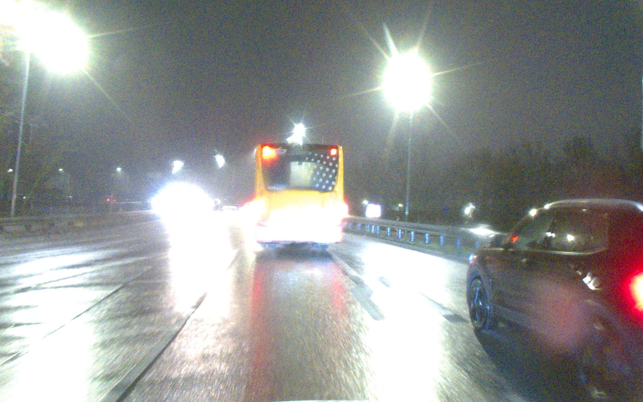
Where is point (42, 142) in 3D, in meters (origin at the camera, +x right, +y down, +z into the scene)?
(-15.63, -3.11, 30.90)

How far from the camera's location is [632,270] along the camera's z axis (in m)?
3.95

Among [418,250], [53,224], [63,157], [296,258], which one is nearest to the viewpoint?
[296,258]

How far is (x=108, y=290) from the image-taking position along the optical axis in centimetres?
940

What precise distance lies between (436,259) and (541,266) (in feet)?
33.7

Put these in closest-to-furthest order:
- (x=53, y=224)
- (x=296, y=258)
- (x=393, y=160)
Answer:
(x=296, y=258)
(x=53, y=224)
(x=393, y=160)

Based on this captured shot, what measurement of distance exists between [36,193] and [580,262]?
33.0 m

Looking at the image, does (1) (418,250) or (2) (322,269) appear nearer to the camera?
(2) (322,269)

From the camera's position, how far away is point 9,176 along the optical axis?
103ft

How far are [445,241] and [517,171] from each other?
125 feet

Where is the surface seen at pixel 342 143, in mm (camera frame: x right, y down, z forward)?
(567, -1498, 15074)

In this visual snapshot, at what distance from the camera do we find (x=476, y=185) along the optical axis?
173 feet

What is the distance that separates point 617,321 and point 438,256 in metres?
12.3

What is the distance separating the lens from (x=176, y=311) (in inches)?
299

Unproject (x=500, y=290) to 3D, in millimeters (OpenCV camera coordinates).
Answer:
(2072, 984, 6348)

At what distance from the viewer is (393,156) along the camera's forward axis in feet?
191

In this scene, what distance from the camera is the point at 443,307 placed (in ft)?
26.6

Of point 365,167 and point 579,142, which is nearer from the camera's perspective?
point 579,142

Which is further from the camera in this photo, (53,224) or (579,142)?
(53,224)

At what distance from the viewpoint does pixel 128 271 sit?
11.7 metres

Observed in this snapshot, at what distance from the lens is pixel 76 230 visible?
2535 centimetres

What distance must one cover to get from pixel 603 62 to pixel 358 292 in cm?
579

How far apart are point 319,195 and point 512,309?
9294 mm
